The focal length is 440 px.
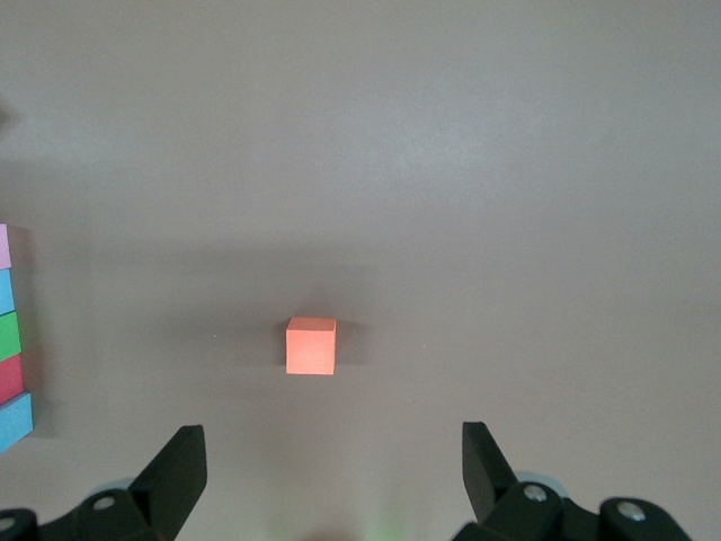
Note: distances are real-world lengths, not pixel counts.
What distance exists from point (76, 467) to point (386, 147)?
2.174ft

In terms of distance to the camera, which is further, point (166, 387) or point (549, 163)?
point (166, 387)

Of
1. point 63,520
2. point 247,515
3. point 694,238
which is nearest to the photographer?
point 63,520

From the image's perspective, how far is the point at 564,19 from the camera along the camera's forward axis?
547 millimetres

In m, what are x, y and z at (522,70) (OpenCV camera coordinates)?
(0.205, -0.260, 0.558)

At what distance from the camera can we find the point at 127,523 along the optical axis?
96mm

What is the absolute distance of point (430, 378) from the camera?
63.7 cm

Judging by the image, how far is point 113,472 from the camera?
0.659m

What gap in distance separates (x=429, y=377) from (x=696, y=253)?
41.4cm

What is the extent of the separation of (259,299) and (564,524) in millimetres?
548

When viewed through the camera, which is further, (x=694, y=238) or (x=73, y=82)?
(x=694, y=238)

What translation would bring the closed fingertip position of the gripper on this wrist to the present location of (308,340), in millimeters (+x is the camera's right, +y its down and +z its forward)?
(-60, 29, 399)

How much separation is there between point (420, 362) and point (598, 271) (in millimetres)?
282

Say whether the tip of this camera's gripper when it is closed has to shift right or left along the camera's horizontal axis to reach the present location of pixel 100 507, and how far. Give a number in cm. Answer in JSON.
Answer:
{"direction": "left", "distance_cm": 5.1}

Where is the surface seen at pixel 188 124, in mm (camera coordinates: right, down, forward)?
(-227, -192, 565)

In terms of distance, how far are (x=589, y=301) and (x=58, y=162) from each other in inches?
29.58

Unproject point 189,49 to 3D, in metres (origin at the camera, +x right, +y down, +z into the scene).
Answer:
(-0.219, -0.283, 0.547)

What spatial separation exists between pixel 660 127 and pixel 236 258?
597 mm

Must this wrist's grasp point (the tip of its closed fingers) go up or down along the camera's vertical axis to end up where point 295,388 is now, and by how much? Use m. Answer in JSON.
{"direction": "down", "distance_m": 0.110}

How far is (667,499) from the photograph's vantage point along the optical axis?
26.81 inches

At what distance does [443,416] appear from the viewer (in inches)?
25.56

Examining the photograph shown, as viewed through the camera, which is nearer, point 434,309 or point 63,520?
point 63,520

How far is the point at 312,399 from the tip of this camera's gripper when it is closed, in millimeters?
498

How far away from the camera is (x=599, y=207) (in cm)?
59.3

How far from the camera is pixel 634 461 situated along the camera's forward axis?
0.668m

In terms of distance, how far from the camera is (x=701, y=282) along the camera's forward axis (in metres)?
0.615

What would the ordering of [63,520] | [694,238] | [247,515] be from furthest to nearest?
[247,515]
[694,238]
[63,520]
